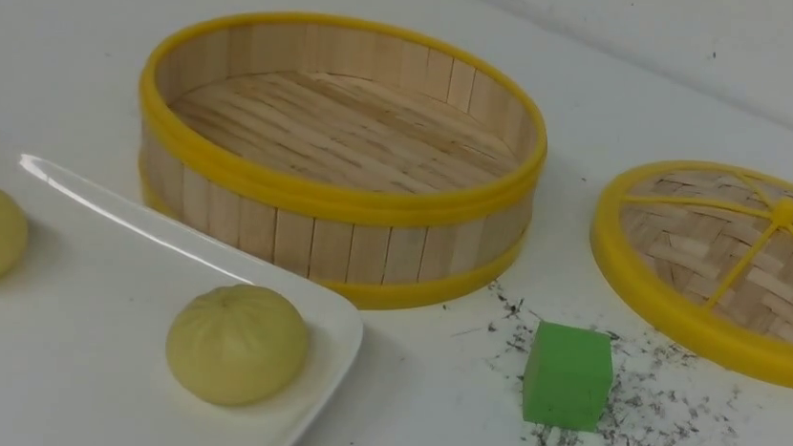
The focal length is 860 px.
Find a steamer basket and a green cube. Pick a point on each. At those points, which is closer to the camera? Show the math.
Steamer basket: pixel (346, 143), depth ≈ 51.8 cm
Green cube: pixel (567, 377), depth ≈ 38.9 cm
Depths: 38.9 < 51.8
Answer: green cube
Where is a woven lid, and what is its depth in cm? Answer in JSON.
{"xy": [771, 282], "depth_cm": 49.4}
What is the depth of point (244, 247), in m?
0.428
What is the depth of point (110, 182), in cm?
47.7
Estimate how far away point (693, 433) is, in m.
0.422
